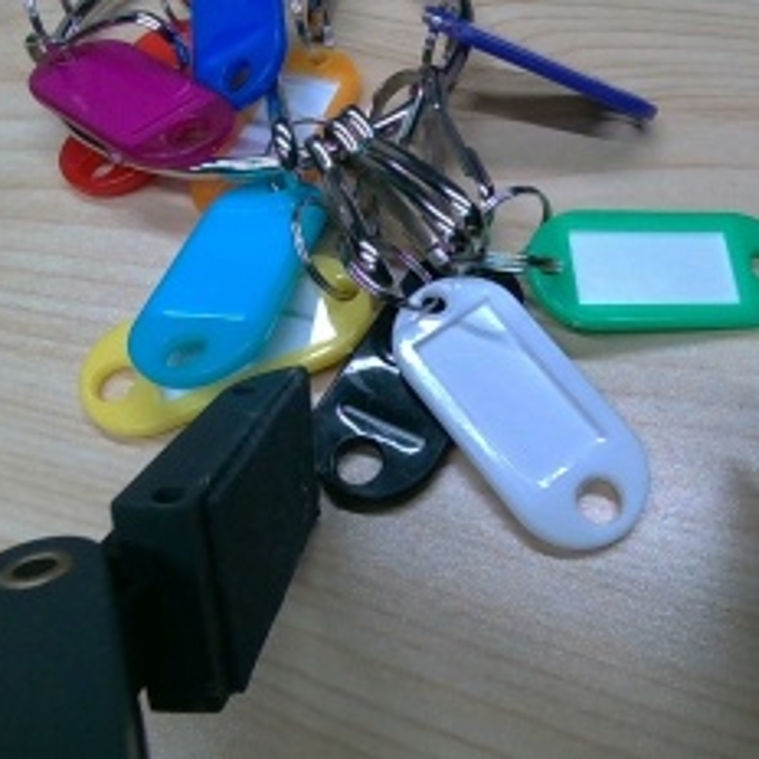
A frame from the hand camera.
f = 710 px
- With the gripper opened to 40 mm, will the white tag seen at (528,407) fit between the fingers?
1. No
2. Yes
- 2. Yes
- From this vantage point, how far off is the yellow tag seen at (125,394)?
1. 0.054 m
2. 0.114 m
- 2. 0.114 m
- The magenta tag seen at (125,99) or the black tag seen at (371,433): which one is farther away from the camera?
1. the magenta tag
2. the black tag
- 1. the magenta tag
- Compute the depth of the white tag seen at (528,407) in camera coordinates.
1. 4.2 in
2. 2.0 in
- 1. 4.2 in
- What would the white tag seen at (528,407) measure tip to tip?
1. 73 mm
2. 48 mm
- 2. 48 mm
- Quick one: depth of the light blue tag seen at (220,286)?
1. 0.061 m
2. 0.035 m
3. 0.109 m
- 3. 0.109 m
